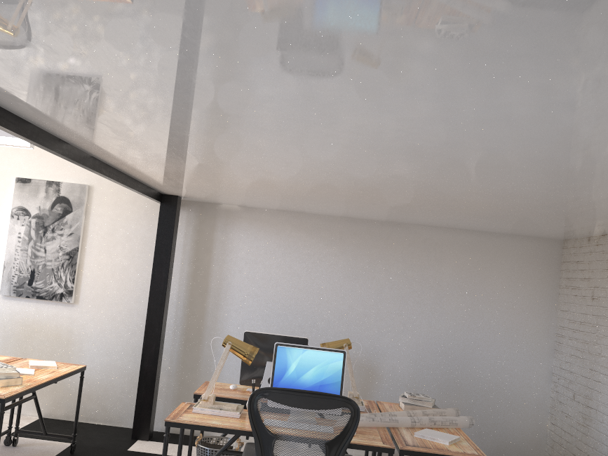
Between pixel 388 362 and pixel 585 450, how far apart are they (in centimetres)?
182

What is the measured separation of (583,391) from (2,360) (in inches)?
190

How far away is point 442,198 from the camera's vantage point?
13.8ft

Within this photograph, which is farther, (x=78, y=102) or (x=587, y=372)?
(x=587, y=372)

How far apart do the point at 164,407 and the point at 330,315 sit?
73.3 inches

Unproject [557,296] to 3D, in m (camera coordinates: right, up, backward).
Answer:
(2.45, -0.66, -6.06)

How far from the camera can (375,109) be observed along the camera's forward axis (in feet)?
7.23

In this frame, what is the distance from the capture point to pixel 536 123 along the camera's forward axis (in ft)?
7.11

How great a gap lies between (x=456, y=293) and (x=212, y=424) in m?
3.18

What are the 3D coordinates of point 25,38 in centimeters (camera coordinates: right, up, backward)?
(-83, 56, -184)

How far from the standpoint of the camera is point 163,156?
145 inches

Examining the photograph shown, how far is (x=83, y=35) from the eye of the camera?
1757 mm

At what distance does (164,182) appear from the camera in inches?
193

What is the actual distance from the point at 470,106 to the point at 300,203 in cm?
336

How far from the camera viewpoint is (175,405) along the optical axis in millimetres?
6041

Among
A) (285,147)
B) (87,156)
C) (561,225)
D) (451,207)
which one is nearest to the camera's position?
(285,147)

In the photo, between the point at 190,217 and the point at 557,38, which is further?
the point at 190,217

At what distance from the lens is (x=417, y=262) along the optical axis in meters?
6.11

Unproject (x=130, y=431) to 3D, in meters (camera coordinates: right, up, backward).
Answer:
(-1.66, -1.95, -5.92)

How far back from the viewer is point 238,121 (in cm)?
260

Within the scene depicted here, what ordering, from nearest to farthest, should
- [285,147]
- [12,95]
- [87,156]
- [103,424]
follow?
[12,95], [285,147], [87,156], [103,424]

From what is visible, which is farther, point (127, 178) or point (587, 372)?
point (587, 372)

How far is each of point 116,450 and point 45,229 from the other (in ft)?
7.51
